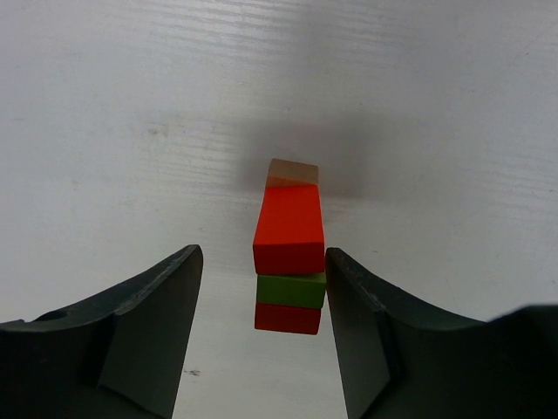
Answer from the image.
Question: How far is the wood block tower at pixel column 289, row 252 from where the picture was taken?
Answer: 117 mm

Question: Depth to the surface at column 485, row 209, please.
Answer: 180 mm

Question: How far from the camera would you say the surface at column 259, row 50 is?
Answer: 154 mm

Question: Now find how far the surface at column 417, row 271 is from the wood block tower at pixel column 289, row 252.
Answer: 118 mm

Question: Which is closest to the camera between the surface at column 389, row 129 and the surface at column 323, row 320?
Answer: the surface at column 389, row 129

Question: What's the distance to the surface at column 21, row 159 from the camera position?
Answer: 189 mm

Question: Less than 200 mm from the camera: is that where the surface at column 299, row 403 is?
Answer: no

Question: Does the surface at column 417, row 271 sit beyond the 300 mm mark from the camera?
Answer: no

